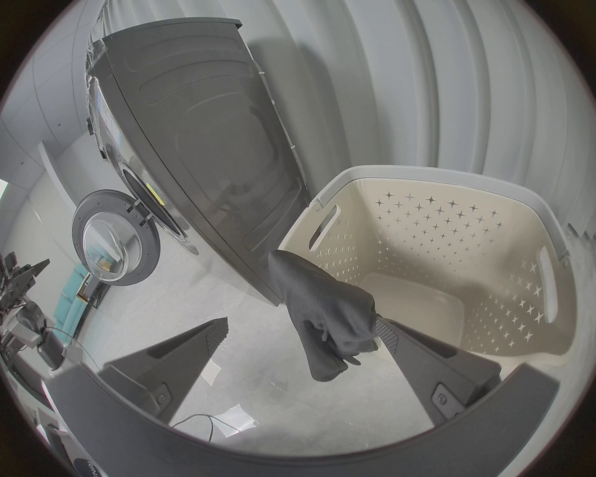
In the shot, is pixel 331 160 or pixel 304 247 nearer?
pixel 304 247

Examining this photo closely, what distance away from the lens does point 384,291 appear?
445 mm

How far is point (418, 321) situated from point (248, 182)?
1.888 feet

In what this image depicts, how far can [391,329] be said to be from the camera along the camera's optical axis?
3.18 inches

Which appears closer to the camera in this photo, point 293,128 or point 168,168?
point 168,168

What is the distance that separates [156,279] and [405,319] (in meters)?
1.58

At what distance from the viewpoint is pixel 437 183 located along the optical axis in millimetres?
215

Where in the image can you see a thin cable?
[196, 415]

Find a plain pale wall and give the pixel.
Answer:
(57,178)

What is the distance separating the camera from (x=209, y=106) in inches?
9.73

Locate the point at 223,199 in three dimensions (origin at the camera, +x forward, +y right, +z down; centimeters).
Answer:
(31.7, -16.0, -8.1)

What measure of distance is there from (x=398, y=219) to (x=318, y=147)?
45.2 centimetres

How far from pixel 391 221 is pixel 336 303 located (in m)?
0.27

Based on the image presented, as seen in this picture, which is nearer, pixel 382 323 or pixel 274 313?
pixel 382 323

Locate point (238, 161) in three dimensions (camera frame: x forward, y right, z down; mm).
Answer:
(335, -138, -175)

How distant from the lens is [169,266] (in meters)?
1.06

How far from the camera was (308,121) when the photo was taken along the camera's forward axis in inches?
20.73

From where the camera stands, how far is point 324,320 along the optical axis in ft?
0.47

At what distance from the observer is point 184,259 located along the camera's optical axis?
1.04 m
